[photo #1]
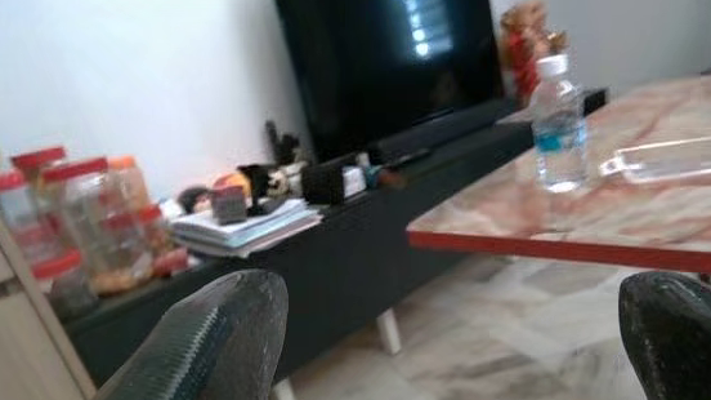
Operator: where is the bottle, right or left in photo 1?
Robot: right
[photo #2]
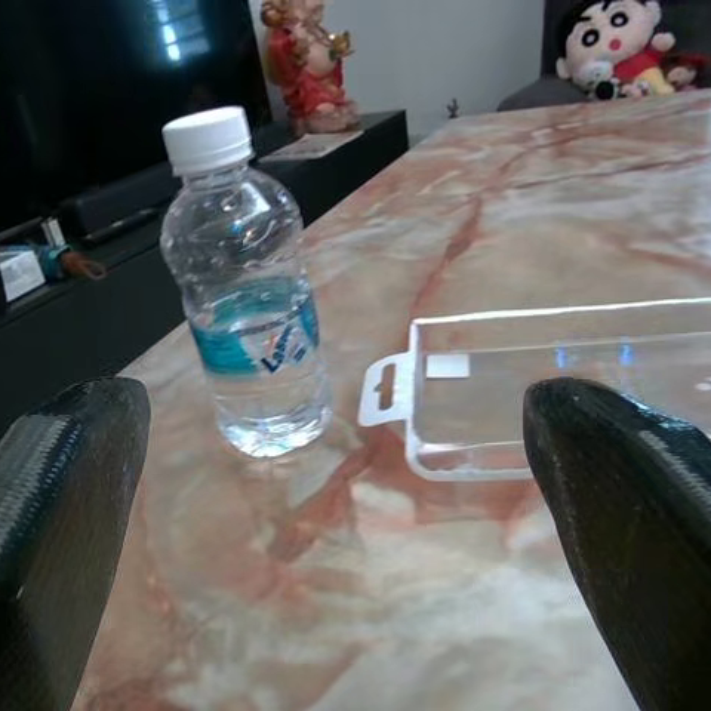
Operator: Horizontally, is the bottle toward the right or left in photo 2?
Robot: left
